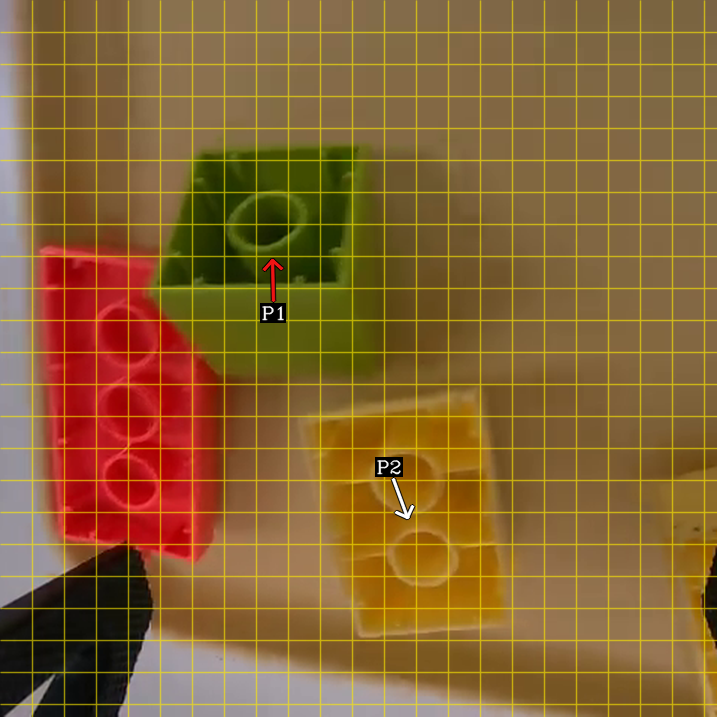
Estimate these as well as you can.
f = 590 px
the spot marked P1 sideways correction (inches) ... left 1.0
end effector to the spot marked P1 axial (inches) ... 1.0
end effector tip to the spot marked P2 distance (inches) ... 0.8
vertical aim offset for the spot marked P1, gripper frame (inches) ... up 1.8
